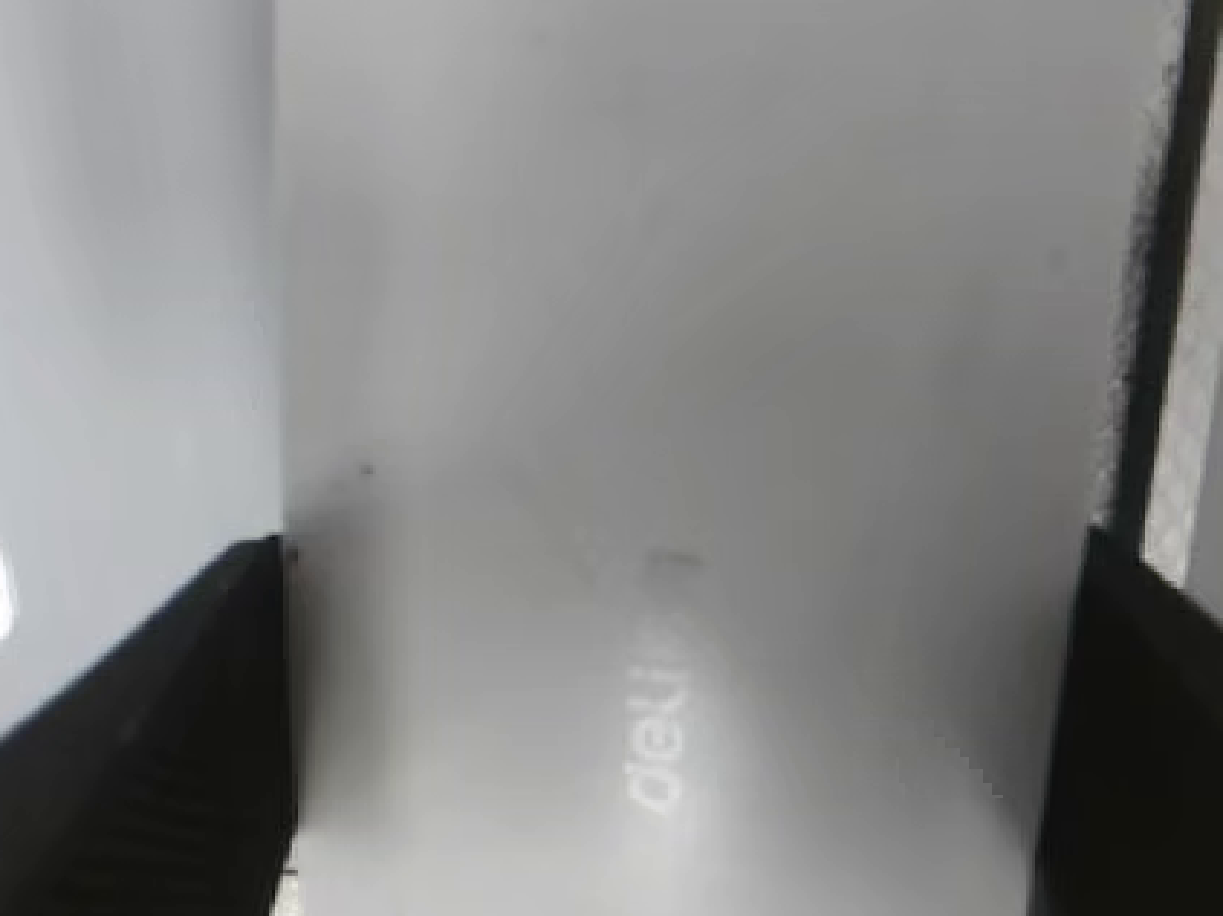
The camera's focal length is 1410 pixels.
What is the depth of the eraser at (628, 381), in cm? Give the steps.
Real size ~ 6.3 cm
Edge pixels: (284, 381), (1111, 381)
Apparent size = 1111 - 284 = 827 px
Depth = focal length * real size / apparent size = 1410 * 6.3 / 827 = 10.7 cm
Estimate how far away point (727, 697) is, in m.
0.112
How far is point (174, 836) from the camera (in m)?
0.089
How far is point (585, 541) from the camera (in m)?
0.109
